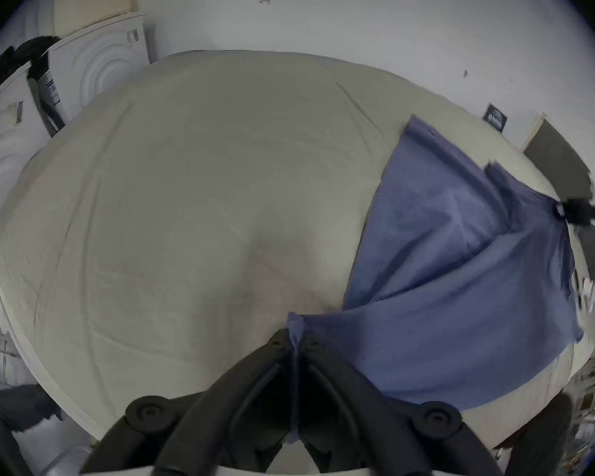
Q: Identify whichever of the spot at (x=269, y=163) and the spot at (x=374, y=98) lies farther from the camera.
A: It's the spot at (x=374, y=98).
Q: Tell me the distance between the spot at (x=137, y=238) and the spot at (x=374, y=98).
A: Somewhere around 0.474 m.
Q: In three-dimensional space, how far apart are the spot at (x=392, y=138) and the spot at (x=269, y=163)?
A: The distance is about 0.190 m.
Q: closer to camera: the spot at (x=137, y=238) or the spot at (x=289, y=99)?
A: It's the spot at (x=137, y=238).
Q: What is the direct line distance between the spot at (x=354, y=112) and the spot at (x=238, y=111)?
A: It's about 0.181 m.
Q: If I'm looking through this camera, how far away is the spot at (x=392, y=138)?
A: It's roughly 0.258 m from the lens.
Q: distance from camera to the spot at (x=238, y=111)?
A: Close to 0.252 m.
